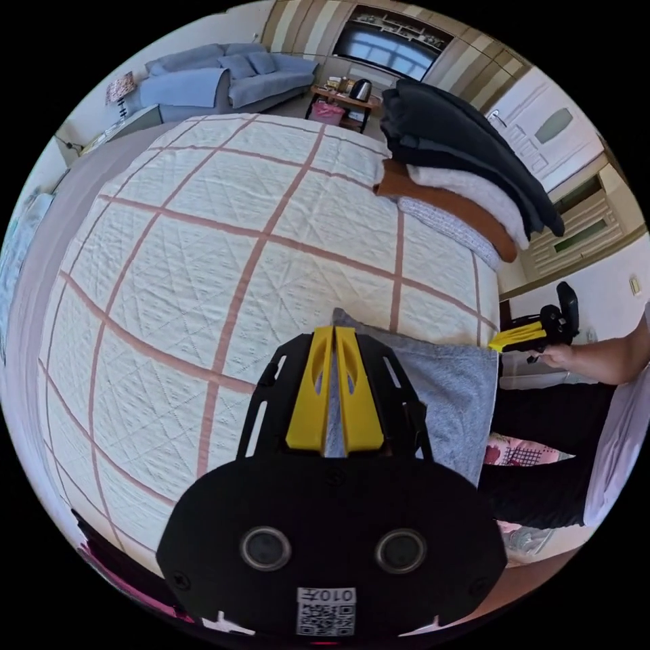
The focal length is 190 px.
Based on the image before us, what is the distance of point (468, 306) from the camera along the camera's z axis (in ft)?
0.88

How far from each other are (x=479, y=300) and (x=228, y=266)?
0.41 meters

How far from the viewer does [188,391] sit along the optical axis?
0.510 ft

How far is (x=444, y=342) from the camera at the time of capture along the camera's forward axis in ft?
0.79

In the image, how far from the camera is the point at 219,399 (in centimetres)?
16.2

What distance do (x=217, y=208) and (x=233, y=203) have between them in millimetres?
23

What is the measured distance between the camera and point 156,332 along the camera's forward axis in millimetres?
156

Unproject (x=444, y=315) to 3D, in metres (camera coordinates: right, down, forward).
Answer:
(0.176, -0.026, 0.251)

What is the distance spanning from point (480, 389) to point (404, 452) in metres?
0.29

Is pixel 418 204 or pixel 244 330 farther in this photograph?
pixel 418 204

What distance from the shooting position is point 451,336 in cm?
24.7

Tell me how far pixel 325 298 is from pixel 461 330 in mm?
221

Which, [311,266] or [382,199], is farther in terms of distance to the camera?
[382,199]

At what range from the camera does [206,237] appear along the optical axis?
188 mm

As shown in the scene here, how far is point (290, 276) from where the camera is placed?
0.670 feet

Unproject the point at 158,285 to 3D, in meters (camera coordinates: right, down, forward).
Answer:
(-0.194, -0.054, 0.164)

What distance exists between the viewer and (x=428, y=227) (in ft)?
0.95

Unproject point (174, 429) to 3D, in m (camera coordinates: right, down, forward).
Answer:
(-0.157, 0.100, 0.142)

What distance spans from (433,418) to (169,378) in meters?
0.31

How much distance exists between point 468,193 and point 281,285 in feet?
1.02

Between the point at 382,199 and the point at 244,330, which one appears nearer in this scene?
the point at 244,330
